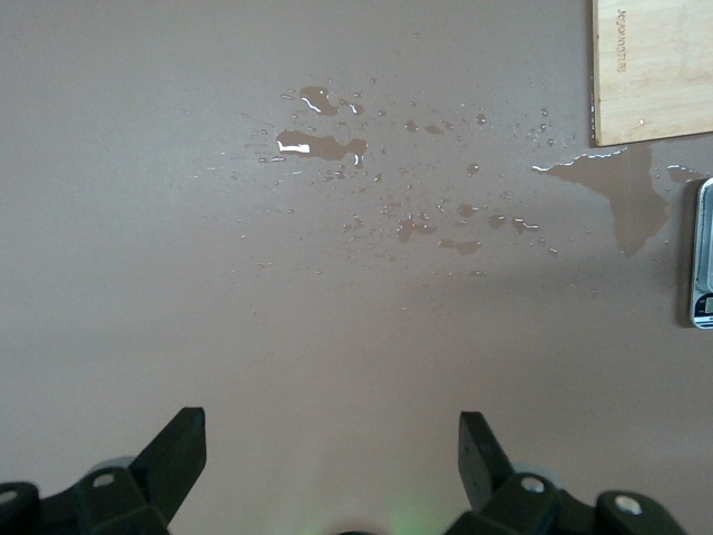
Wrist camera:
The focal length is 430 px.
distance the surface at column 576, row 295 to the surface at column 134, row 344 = 637 mm.
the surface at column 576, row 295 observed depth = 599 mm.
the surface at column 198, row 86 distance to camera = 550 mm.
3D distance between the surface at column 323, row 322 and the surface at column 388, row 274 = 115 mm.
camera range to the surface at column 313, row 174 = 571 mm.
